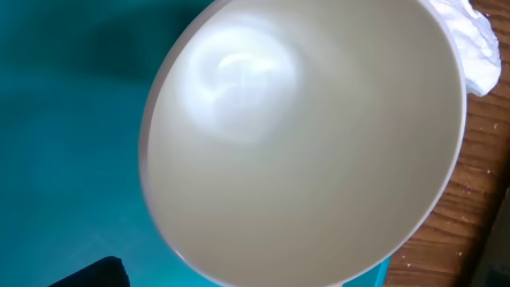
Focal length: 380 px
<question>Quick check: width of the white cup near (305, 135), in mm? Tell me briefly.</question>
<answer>From the image, the width of the white cup near (305, 135) is estimated at 73 mm.</answer>
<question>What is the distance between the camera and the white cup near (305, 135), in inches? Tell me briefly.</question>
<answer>Relative to the camera, the white cup near (305, 135) sits at a depth of 5.2 in.</answer>
